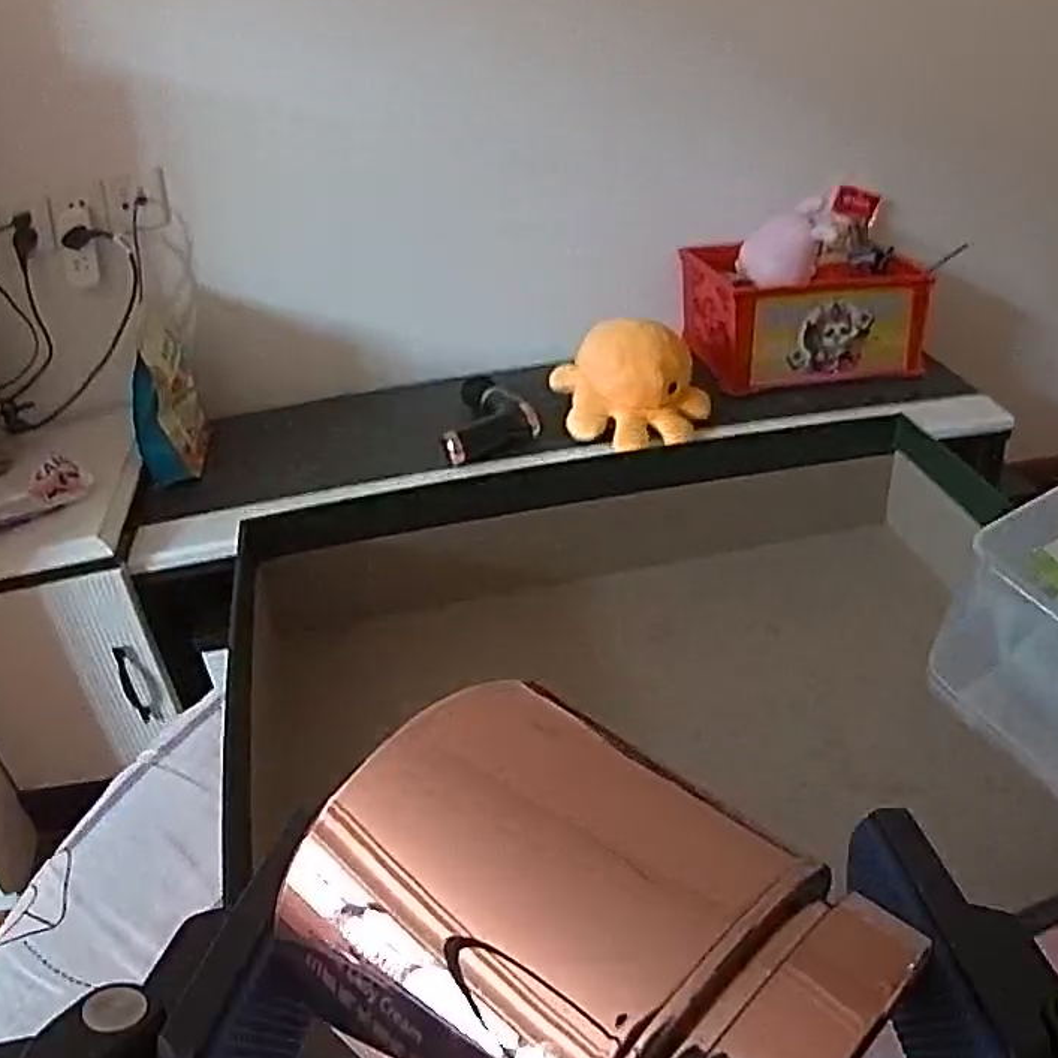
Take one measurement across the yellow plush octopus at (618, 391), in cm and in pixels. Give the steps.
Actual size ≈ 17.3 cm
Opposite edges: (564, 412), (691, 363)
Apparent size = sqrt((691 - 564)^2 + (412 - 363)^2) = 136 px
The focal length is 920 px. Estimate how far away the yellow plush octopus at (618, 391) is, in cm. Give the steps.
Distance = focal length * actual size / apparent size = 920 * 17.3 / 136 = 117.0 cm
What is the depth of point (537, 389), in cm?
128.9
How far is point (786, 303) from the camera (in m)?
1.206
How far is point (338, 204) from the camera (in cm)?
117.2
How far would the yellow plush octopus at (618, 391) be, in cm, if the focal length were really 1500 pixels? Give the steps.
Distance = focal length * actual size / apparent size = 1500 * 17.3 / 136 = 190.8 cm
